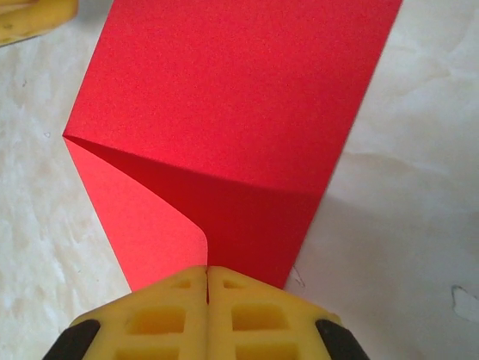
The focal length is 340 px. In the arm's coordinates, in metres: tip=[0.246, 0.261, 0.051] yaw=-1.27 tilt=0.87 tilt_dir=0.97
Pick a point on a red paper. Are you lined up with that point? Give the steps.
Red paper: pixel (236, 54)
Where the gripper would land if it went straight down: (262, 270)
Offset right in the picture ≈ -0.001 m
Offset up in the picture ≈ 0.078 m
Picture right, in the arm's axes = (cos(yaw), sin(yaw)) = (cos(-1.27), sin(-1.27)) = (0.296, -0.955)
Picture up, in the arm's axes = (-sin(yaw), cos(yaw)) = (0.955, 0.296)
Move = offset right * picture right + offset up * picture up = -0.001 * (0.296, -0.955) + 0.078 * (0.955, 0.296) = (0.074, 0.024) m
New position = tip + move = (0.246, 0.261) + (0.074, 0.024) = (0.320, 0.285) m
Distance to move = sqrt(0.074^2 + 0.024^2) = 0.078 m
Lined up (within 0.02 m)? 0.078 >= 0.02, so no
